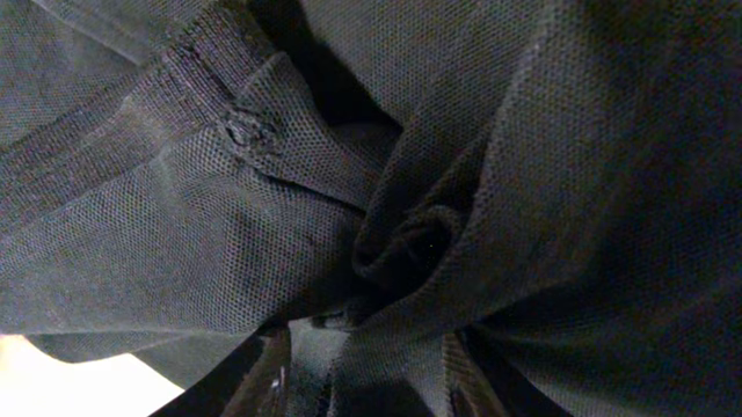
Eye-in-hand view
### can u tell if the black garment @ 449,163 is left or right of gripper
I'd say right.

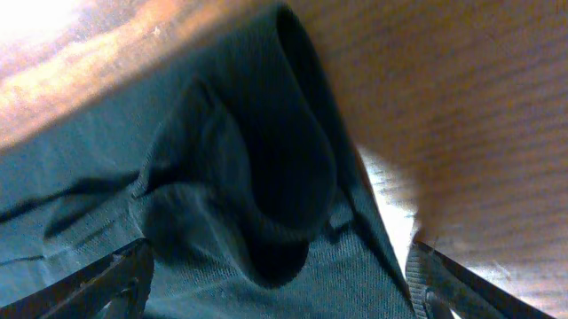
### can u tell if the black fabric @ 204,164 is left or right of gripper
I'd say left.

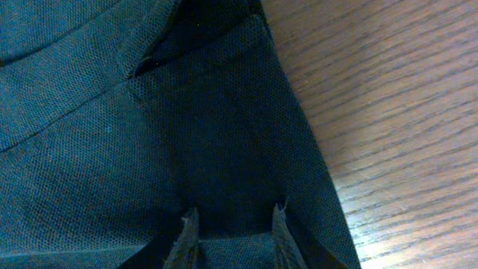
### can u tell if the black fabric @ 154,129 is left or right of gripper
I'd say left.

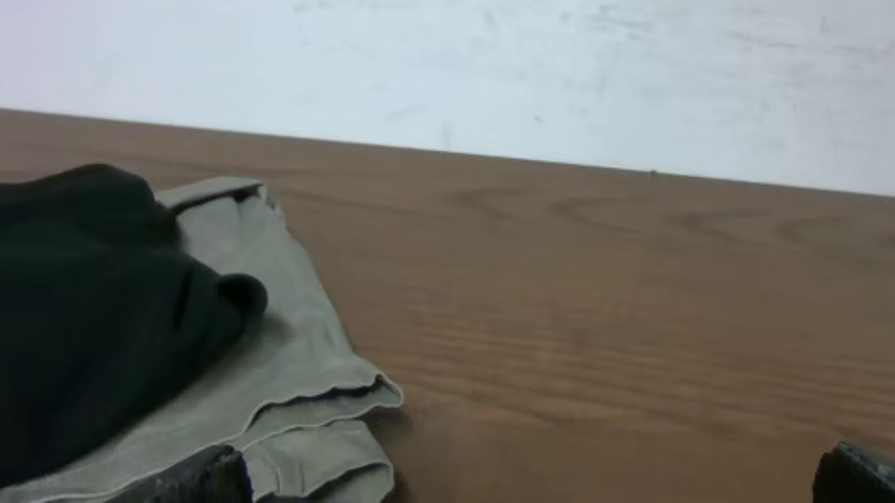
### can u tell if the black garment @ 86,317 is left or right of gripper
I'd say left.

